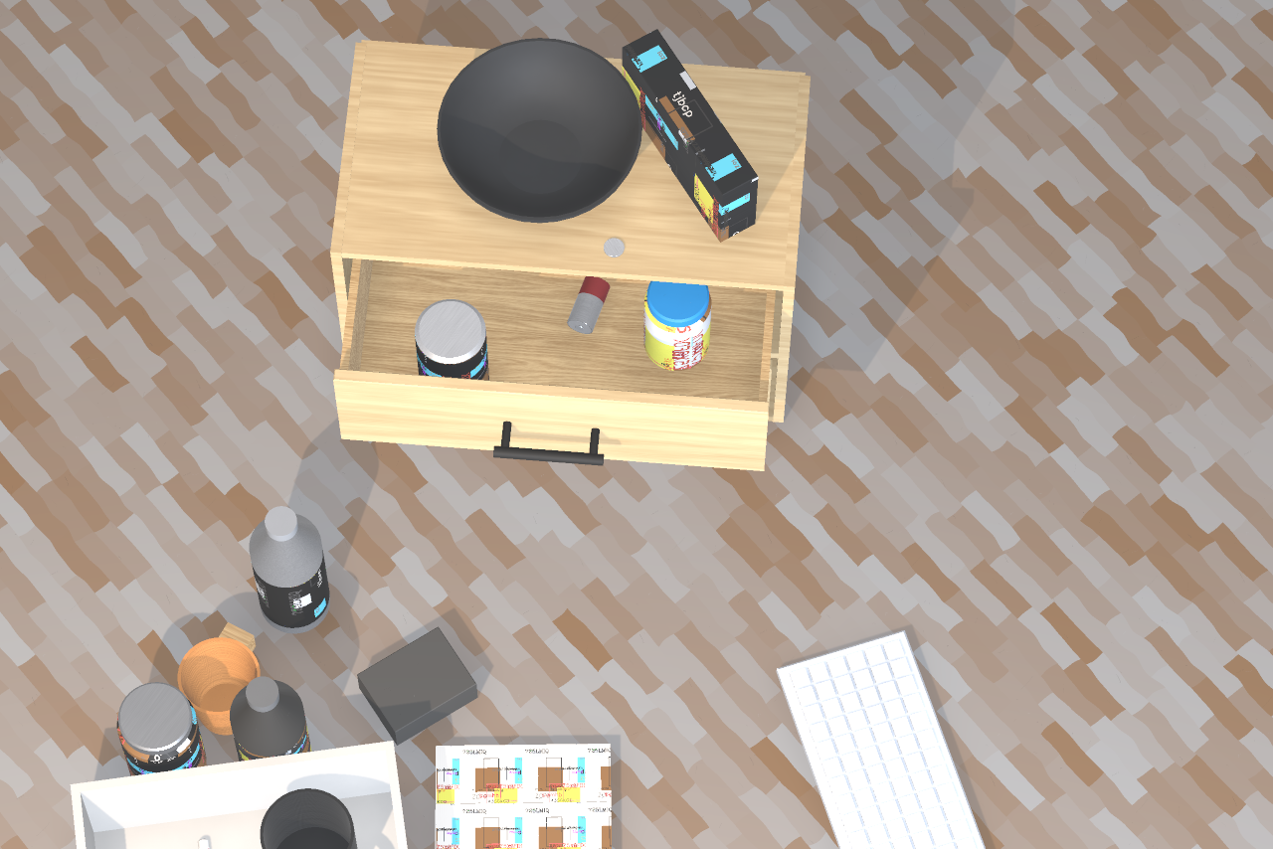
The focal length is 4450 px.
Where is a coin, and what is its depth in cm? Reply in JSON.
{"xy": [614, 248], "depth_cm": 411.4}
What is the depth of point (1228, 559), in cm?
432.6
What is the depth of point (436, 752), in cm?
422.2
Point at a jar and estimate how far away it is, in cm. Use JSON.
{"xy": [159, 731], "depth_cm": 410.5}
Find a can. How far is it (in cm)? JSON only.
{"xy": [452, 341], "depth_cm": 410.3}
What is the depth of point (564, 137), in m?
4.158
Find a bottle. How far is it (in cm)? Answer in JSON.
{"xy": [289, 571], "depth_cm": 415.6}
